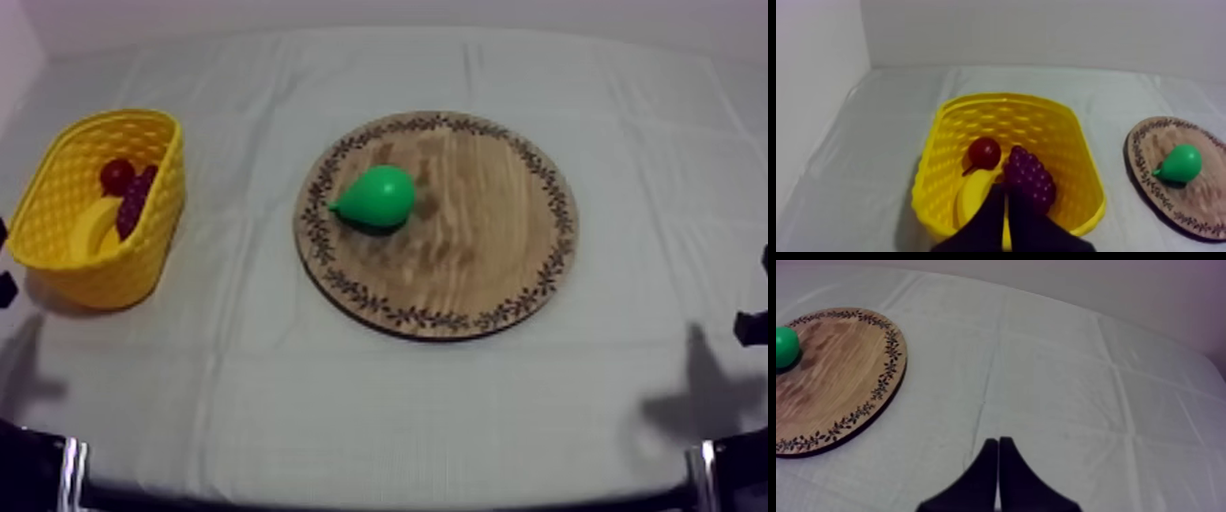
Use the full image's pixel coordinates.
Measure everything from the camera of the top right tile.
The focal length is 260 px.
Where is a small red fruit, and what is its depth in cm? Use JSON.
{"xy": [984, 153], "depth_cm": 36.6}
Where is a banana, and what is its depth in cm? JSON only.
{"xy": [973, 194], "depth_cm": 32.8}
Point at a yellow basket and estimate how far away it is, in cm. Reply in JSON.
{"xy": [1003, 99], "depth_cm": 37.4}
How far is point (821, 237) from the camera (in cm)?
28.1
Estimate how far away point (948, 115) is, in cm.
35.0
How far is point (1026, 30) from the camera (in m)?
0.654
